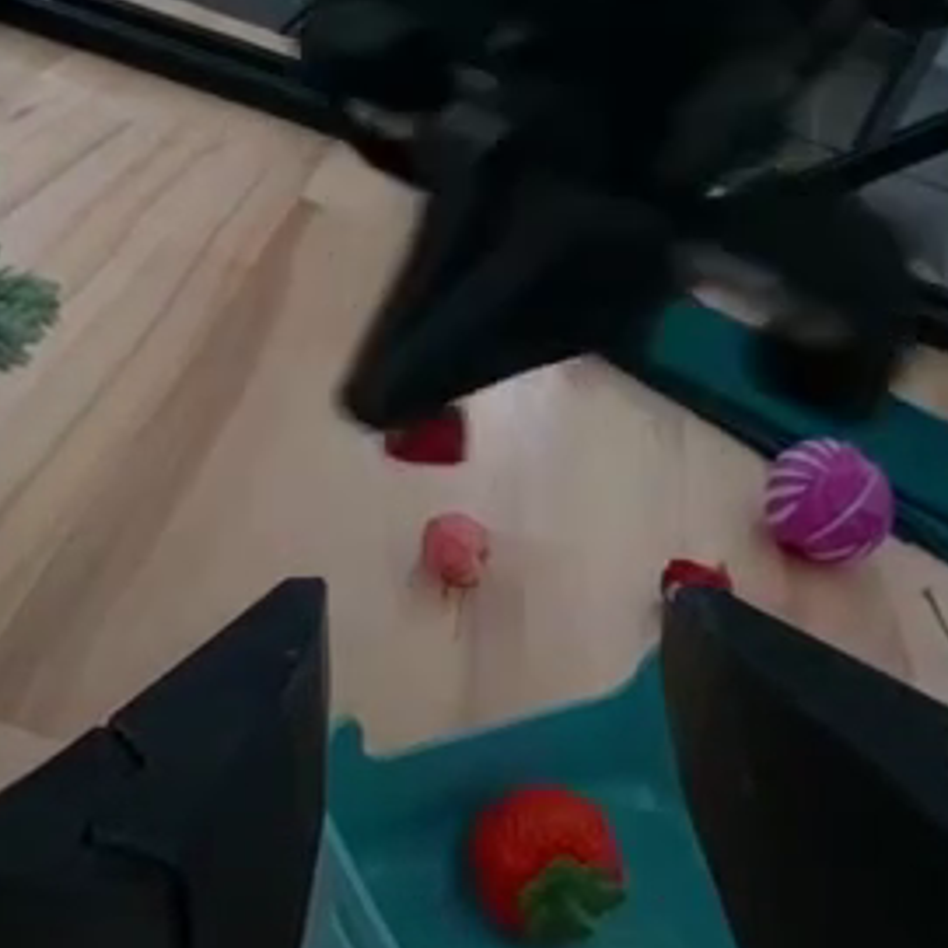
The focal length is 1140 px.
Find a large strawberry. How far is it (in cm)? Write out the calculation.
Location: (543, 848)
Endpoints: (547, 788), (547, 942)
Apparent size = 942 - 788 = 154 px
Actual size ~ 3.9 cm
Depth = focal length * actual size / apparent size = 1140 * 3.9 / 154 = 28.9 cm
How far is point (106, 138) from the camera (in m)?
0.65
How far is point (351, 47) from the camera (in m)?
0.30
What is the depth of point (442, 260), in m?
0.28
